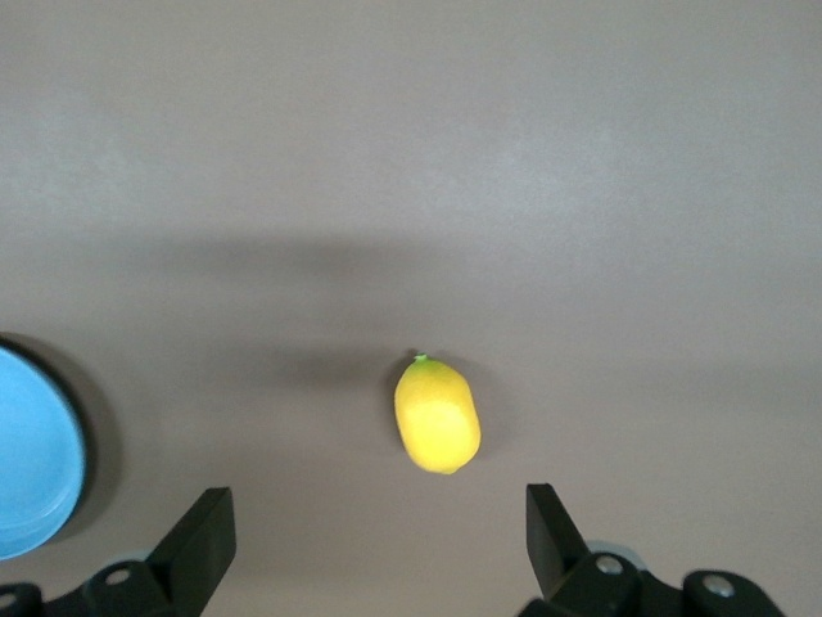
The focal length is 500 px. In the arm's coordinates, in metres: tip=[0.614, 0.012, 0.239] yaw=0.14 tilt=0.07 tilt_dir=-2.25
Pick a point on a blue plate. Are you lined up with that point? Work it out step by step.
Blue plate: at (41, 433)
Spot straight below the gripper: (413, 336)
Offset right in the image ≈ -0.315 m
Offset up in the image ≈ -0.082 m
Image right, in the arm's axes = (cos(yaw), sin(yaw)) = (cos(0.14), sin(0.14)) = (0.990, 0.140)
Image up, in the arm's axes = (-sin(yaw), cos(yaw)) = (-0.140, 0.990)
Move = offset right × image right + offset up × image up = -0.315 × (0.990, 0.140) + (-0.082) × (-0.140, 0.990) = (-0.300, -0.125) m
New position = tip + move = (0.614, 0.012) + (-0.300, -0.125) = (0.314, -0.113) m
Length of the move = √((-0.300)² + (-0.125)²) = 0.325 m
Lined up (within 0.02 m)? 0.325 ≥ 0.02, so no
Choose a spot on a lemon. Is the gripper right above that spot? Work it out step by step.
Lemon: at (438, 420)
Spot straight below the gripper: (413, 336)
Offset right in the image ≈ 0.019 m
Offset up in the image ≈ -0.048 m
Image right, in the arm's axes = (cos(yaw), sin(yaw)) = (cos(0.14), sin(0.14)) = (0.990, 0.140)
Image up, in the arm's axes = (-sin(yaw), cos(yaw)) = (-0.140, 0.990)
Move = offset right × image right + offset up × image up = 0.019 × (0.990, 0.140) + (-0.048) × (-0.140, 0.990) = (0.026, -0.045) m
New position = tip + move = (0.614, 0.012) + (0.026, -0.045) = (0.640, -0.033) m
Length of the move = √(0.026² + (-0.045)²) = 0.052 m
Lined up (within 0.02 m)? 0.052 ≥ 0.02, so no
